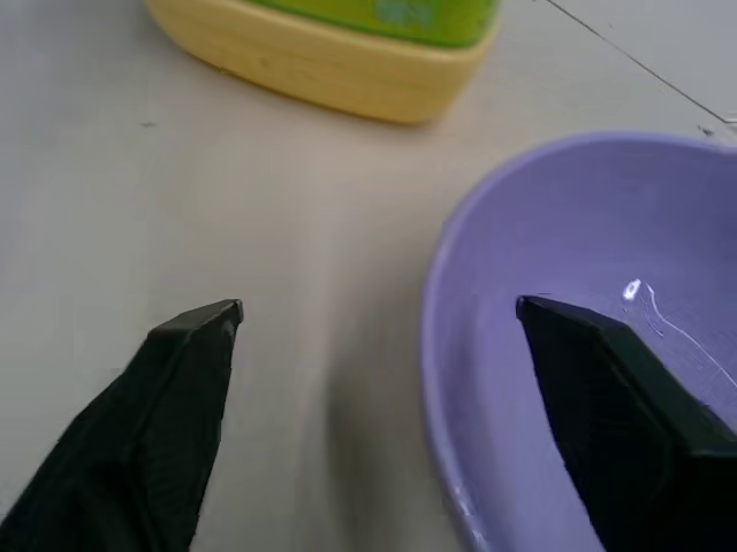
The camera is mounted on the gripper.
Could you estimate how far point (x=692, y=342) is from the camera?
Answer:
14.4cm
Now determine: point (x=297, y=196) or point (x=645, y=357), which is farther from the camera?
Answer:
point (x=297, y=196)
How much more depth does point (x=308, y=312) have than point (x=561, y=437)?
Answer:
5.3cm
